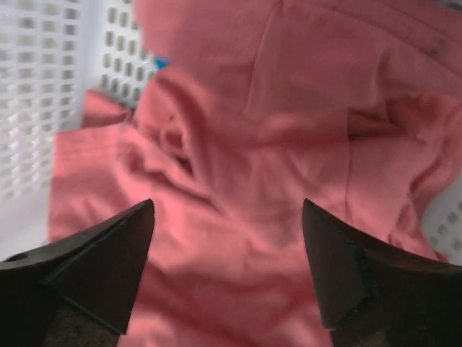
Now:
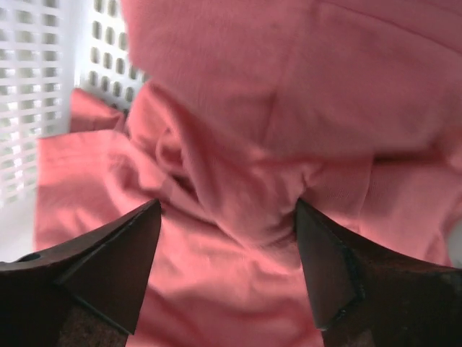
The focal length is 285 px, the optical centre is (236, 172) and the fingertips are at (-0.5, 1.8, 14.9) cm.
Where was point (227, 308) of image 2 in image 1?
[223, 281]
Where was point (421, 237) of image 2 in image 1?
[395, 207]
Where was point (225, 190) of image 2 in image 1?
[219, 170]
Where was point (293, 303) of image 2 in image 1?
[283, 278]
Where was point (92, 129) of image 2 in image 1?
[102, 124]
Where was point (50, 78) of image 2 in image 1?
[67, 80]
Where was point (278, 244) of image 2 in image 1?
[269, 221]
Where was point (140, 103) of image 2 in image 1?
[147, 94]
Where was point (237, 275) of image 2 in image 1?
[231, 249]
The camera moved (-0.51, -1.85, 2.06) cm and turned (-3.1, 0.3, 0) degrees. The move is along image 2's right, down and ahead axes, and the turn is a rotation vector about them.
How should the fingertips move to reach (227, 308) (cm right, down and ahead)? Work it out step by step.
In image 1: (223, 281)
Lens distortion: small
With the camera's turn undone = (223, 281) rotated by (3.1, -0.3, 0) degrees = (222, 264)
Disparity in y = 264 − 308 = -44 px
Pixels from centre = 264 − 172 = 92 px
Depth = (focal length × move down − pixels from centre × move ahead) ÷ disparity = (285 × (-1.85) − 92 × 2.06) ÷ (-44) = (-527.25 − 189.52) ÷ (-44) = -716.77 ÷ (-44) = 16.3 cm
Right of the camera = (x − centre x) × depth ÷ focal length = (227 − 236) × 16.3 ÷ 285 = -0.5 cm
Down from the camera = (y − centre y) × depth ÷ focal length = (308 − 172) × 16.3 ÷ 285 = 7.8 cm
Offset = (right, down, depth) − fingertips = (-0.5, 7.8, 16.3) − (-0.5, 1.8, 14.9) = (0.0, 6.0, 1.4) cm
Between the fingers? no
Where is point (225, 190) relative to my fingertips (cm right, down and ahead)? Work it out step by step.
In image 1: (219, 170)
Lens distortion: small
With the camera's turn undone = (219, 170) rotated by (3.1, -0.3, 0) degrees = (217, 155)
Disparity in y = 155 − 190 = -35 px
Pixels from centre = 155 − 172 = -17 px
Depth = (focal length × move down − pixels from centre × move ahead) ÷ disparity = (285 × (-1.85) − (-17) × 2.06) ÷ (-35) = (-527.25 − (-35.02)) ÷ (-35) = -492.23 ÷ (-35) = 14.1 cm
Right of the camera = (x − centre x) × depth ÷ focal length = (225 − 236) × 14.1 ÷ 285 = -0.5 cm
Down from the camera = (y − centre y) × depth ÷ focal length = (190 − 172) × 14.1 ÷ 285 = 0.9 cm
Offset = (right, down, depth) − fingertips = (-0.5, 0.9, 14.1) − (-0.5, 1.8, 14.9) = (0.0, -0.9, -0.8) cm
Between the fingers? maybe
